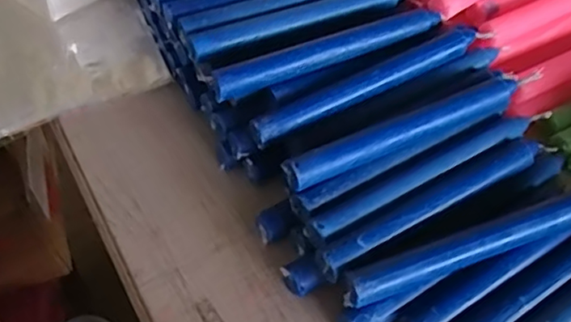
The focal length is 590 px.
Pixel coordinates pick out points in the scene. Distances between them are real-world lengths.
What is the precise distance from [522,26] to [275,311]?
33.8 cm

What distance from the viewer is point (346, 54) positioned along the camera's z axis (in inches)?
18.18

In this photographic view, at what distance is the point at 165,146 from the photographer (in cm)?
47.9

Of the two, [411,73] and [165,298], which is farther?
[411,73]

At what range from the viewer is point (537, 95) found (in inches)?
19.79

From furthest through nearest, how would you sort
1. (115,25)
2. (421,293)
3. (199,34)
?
(115,25) > (199,34) > (421,293)

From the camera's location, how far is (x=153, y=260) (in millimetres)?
412

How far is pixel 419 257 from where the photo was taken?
36.6 centimetres

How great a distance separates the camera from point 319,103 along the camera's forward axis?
17.16 inches

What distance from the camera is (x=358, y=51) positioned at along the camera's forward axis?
1.526 ft

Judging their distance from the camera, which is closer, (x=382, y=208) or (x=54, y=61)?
(x=382, y=208)

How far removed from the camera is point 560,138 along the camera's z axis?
0.482 m

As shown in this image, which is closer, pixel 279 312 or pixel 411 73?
pixel 279 312

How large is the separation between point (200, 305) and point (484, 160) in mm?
228

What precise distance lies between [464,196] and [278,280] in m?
0.143

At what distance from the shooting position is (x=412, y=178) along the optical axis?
1.361 ft

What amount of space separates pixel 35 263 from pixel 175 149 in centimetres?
47.2

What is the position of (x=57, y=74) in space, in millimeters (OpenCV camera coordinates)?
(-206, -78, 528)

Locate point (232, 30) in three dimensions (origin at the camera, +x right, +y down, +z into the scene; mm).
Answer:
(-42, -104, 468)

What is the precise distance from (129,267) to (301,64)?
0.638 ft

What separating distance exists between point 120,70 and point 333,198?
24.7cm

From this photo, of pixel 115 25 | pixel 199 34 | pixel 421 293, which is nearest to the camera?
pixel 421 293

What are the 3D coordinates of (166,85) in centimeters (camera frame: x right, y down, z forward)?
(-10.6, -6.7, 52.1)
